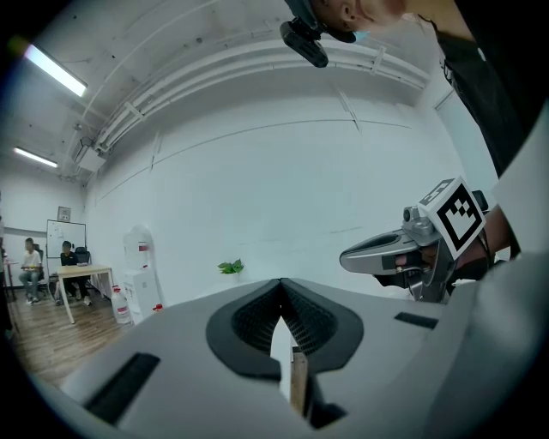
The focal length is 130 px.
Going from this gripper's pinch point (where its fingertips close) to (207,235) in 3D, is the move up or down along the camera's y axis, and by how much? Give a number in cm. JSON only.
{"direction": "down", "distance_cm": 9.2}

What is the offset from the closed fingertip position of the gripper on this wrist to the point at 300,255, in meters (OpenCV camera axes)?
(0.177, 0.223, 0.826)

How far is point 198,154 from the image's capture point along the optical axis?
1.093 meters

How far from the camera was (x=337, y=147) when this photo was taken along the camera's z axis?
3.252 feet

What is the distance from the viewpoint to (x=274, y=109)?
1.078 metres

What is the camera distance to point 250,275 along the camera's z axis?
0.948 metres

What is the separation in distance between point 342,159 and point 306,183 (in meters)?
0.393

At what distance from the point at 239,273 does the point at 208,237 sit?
1.299 ft

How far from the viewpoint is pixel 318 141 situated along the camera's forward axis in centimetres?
100.9

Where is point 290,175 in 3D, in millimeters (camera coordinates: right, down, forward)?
(116, -341, 1000)

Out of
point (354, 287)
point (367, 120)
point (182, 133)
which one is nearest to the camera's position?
point (354, 287)

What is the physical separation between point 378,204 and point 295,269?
876 mm

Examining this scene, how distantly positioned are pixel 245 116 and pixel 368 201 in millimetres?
1402

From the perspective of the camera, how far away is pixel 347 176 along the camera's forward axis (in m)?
0.963

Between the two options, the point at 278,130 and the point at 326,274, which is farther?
the point at 278,130

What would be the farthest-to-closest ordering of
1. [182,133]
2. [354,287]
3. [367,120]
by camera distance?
[182,133]
[367,120]
[354,287]

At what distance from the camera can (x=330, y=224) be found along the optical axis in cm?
94.1

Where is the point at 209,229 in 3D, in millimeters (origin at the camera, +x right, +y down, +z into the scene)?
(-549, 94, 1009)

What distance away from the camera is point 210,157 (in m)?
1.077

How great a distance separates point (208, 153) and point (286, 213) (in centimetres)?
94.4

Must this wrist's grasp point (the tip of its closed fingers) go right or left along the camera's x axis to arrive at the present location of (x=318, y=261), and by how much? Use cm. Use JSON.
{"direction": "right", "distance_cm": 31.4}

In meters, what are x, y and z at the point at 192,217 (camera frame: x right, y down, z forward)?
(-0.734, -0.006, 1.033)

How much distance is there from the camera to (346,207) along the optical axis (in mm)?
943

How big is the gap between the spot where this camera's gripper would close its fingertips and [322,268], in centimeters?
93.6

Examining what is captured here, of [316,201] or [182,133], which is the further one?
[182,133]

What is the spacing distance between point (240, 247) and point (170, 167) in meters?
1.160
